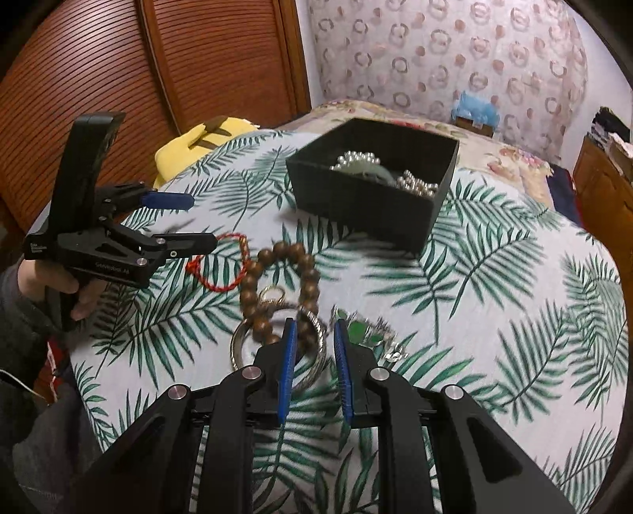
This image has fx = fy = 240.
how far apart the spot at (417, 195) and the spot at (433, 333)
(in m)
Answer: 0.091 metres
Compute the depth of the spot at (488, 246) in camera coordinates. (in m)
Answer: 0.177 metres
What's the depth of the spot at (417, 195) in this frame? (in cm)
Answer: 14.3 centimetres
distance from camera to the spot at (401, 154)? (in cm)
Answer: 24.2 centimetres
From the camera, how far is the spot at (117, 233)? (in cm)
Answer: 12.9 centimetres
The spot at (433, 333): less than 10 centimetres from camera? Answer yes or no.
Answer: no
